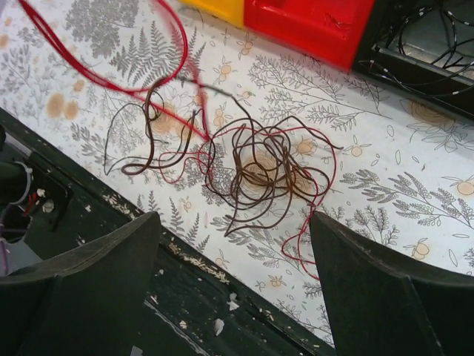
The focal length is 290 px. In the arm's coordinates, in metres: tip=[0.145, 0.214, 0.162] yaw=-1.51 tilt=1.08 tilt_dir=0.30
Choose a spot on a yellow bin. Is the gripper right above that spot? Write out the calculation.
Yellow bin: pixel (229, 10)
Where the gripper would land: (298, 222)
Offset right in the image ≈ -0.055 m
Offset up in the image ≈ 0.217 m
Image right, in the arm's axes = (cos(yaw), sin(yaw)) = (cos(-1.51), sin(-1.51)) = (0.061, -0.998)
Image up, in the arm's axes = (-sin(yaw), cos(yaw)) = (0.998, 0.061)
Move = offset right × image right + offset up × image up = -0.055 × (0.061, -0.998) + 0.217 × (0.998, 0.061) = (0.213, 0.068) m
New position = tip + move = (0.145, 0.214) + (0.213, 0.068) = (0.358, 0.282) m
Distance to move = √(0.213² + 0.068²) = 0.224 m
Lined up (within 0.02 m)? 0.224 ≥ 0.02, so no
